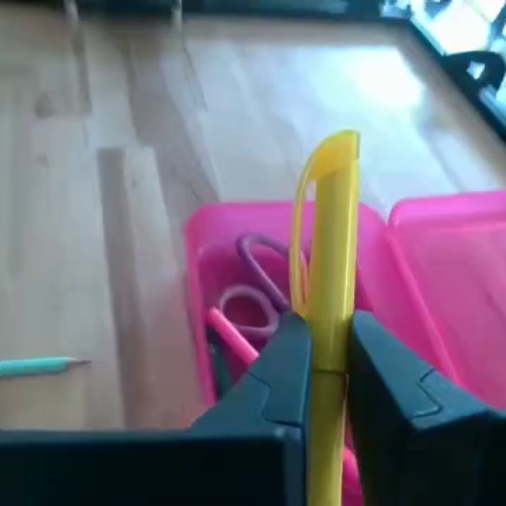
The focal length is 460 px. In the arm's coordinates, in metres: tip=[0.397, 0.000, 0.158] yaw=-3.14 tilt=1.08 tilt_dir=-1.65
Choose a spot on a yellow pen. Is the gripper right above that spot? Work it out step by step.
Yellow pen: at (331, 211)
Where the gripper would land: (322, 332)
Gap right in the image: about -0.003 m
Gap up in the image: about 0.015 m
Image right, in the arm's axes = (cos(yaw), sin(yaw)) = (cos(-3.14), sin(-3.14)) = (-1.000, -0.002)
Image up, in the arm's axes = (-sin(yaw), cos(yaw)) = (0.002, -1.000)
Move = gap right * image right + gap up * image up = -0.003 * (-1.000, -0.002) + 0.015 * (0.002, -1.000) = (0.003, -0.015) m
Goal = tip + move = (0.397, 0.000) + (0.003, -0.015) = (0.400, -0.015) m
Length of the move = sqrt(0.003^2 + (-0.015)^2) = 0.015 m
Lined up (within 0.02 m)? 0.015 < 0.02, so yes
